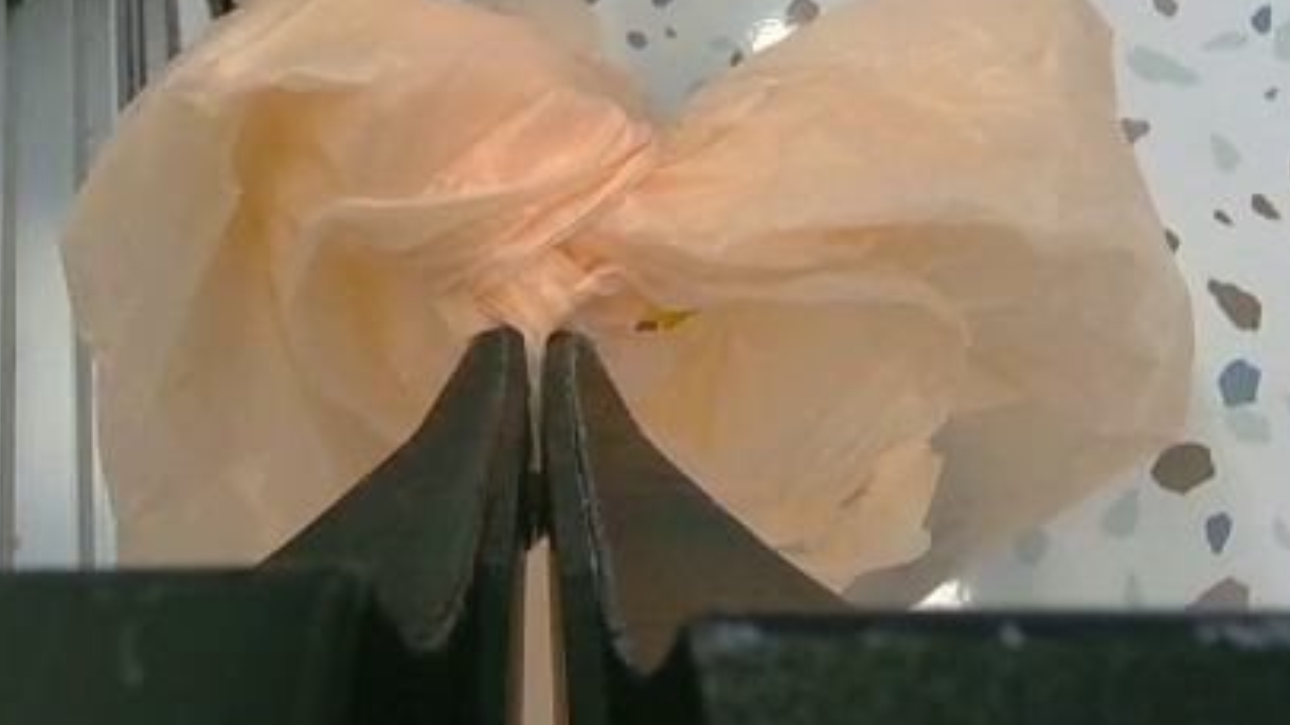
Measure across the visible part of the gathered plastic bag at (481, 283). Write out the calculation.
Actual span ~ 15.4 cm
Opposite edges: (76, 297), (1171, 261)
Span in pixels = sqrt((1171 - 76)**2 + (297 - 261)**2) = 1096 px
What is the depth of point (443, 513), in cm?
9.0
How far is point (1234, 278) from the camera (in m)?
0.398
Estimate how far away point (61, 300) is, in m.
0.460
